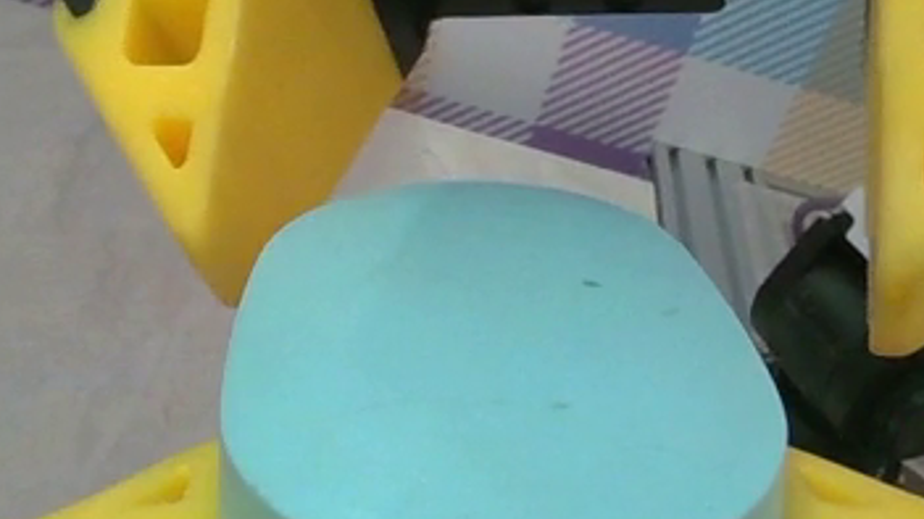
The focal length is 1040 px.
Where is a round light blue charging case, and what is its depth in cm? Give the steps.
Location: (501, 425)
Endpoints: (225, 464), (783, 464)
Size in the image = 783 - 225 = 558 px
True size ~ 3.4 cm
Depth = focal length * true size / size in the image = 1040 * 3.4 / 558 = 6.3 cm
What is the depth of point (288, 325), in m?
0.075
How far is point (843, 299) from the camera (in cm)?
43.1
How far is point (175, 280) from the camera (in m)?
0.521
